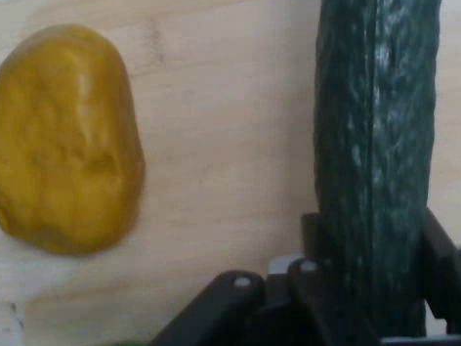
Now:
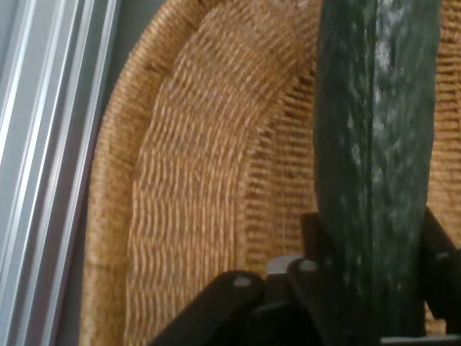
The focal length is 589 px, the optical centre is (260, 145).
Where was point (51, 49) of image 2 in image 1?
out of view
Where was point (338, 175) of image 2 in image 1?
moved
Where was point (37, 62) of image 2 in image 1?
out of view
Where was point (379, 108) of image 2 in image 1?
moved
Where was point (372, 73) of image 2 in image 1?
moved
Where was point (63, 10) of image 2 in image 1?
out of view
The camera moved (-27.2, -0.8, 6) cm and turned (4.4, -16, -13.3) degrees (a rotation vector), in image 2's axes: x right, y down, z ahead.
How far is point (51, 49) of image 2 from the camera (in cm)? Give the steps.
Same point in image 1: out of view, so can't triangulate
Estimated depth ≈ 38.0 cm
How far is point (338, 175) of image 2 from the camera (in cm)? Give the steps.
Same point in image 1: it moved, so can't triangulate
Estimated depth ≈ 15.1 cm
